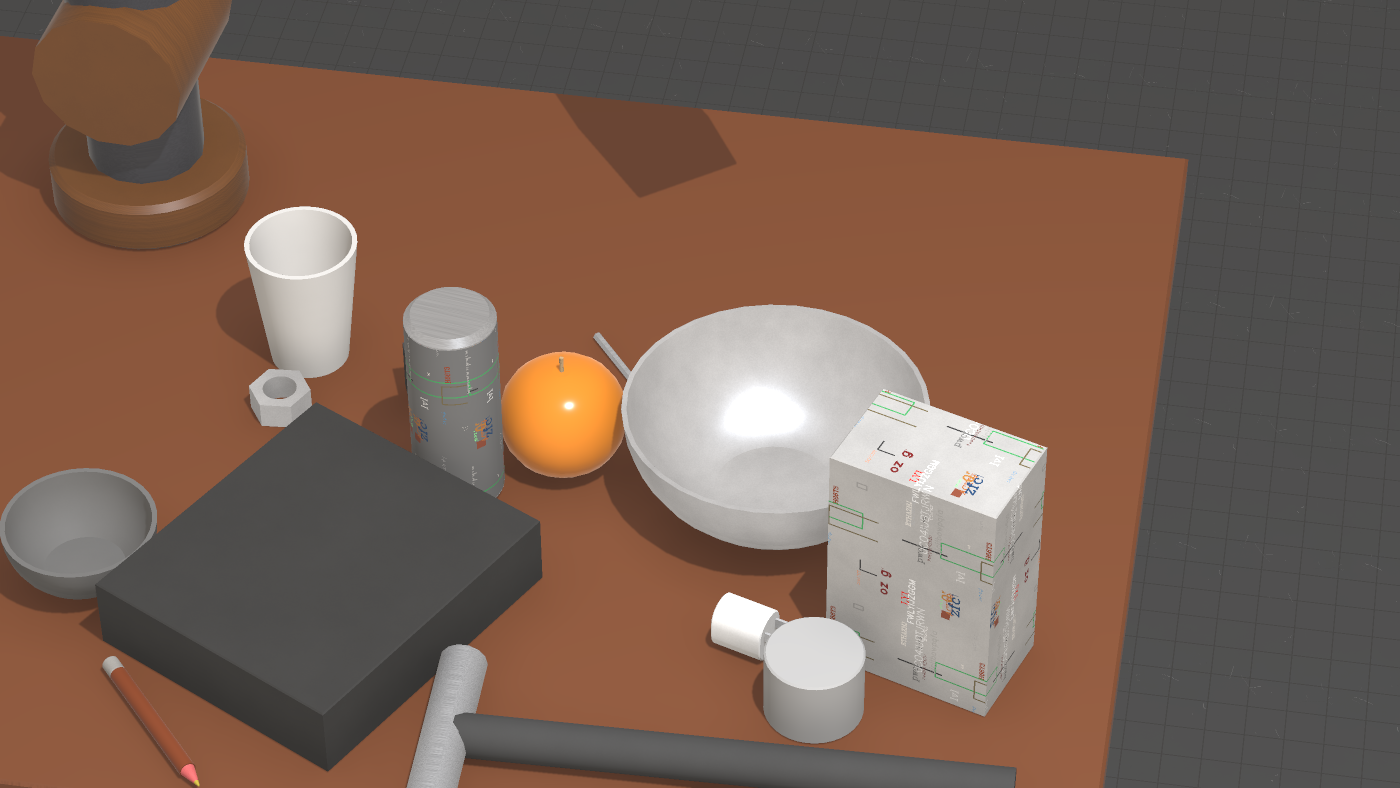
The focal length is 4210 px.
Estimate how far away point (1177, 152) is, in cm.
382.2
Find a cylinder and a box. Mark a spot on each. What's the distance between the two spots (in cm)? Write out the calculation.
Cylinder: pixel (814, 680), depth ≈ 228.5 cm
Box: pixel (320, 584), depth ≈ 233.8 cm
Gap in the image plane ≈ 27.7 cm
Depth gap = 233.8 - 228.5 = 5.3 cm
Total distance = √(gap in the image plane² + depth gap²) = √(27.7² + 5.3²) = 28.2 cm
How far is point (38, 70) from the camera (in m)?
2.551
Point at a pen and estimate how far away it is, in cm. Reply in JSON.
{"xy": [150, 719], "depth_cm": 231.3}
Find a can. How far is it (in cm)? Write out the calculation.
Location: (455, 385)
Opposite edges: (448, 287), (457, 476)
Size in the image = √((457 - 448)² + (476 - 287)²) = 189 px
Real size ≈ 11.3 cm
Depth = focal length × real size / size in the image = 4210 × 11.3 / 189 = 251.7 cm
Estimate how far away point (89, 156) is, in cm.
263.5
